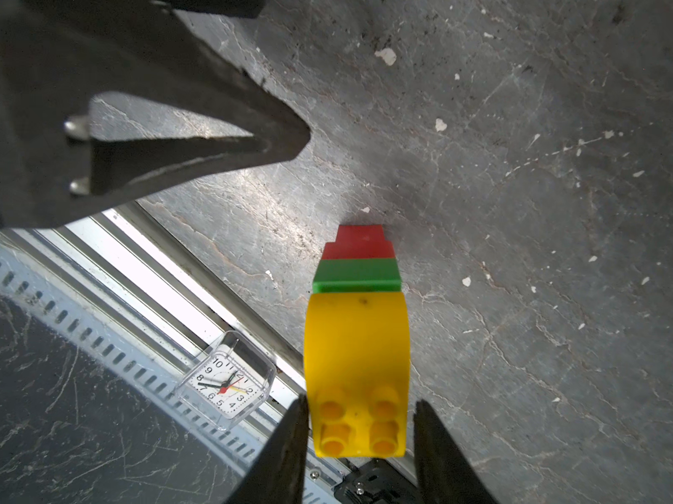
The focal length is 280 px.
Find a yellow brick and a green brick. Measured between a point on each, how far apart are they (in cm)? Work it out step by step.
Yellow brick: at (358, 329), depth ≈ 9.4 cm
Green brick: at (335, 280), depth ≈ 10.7 cm
Offset across the image ≈ 1.7 cm
Depth offset = 10.7 − 9.4 = 1.3 cm
Total distance = √(offset across the image² + depth offset²) = √(1.7² + 1.3²) = 2.1 cm
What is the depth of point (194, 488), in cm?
31.7
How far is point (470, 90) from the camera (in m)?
0.179
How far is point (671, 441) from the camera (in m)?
0.294
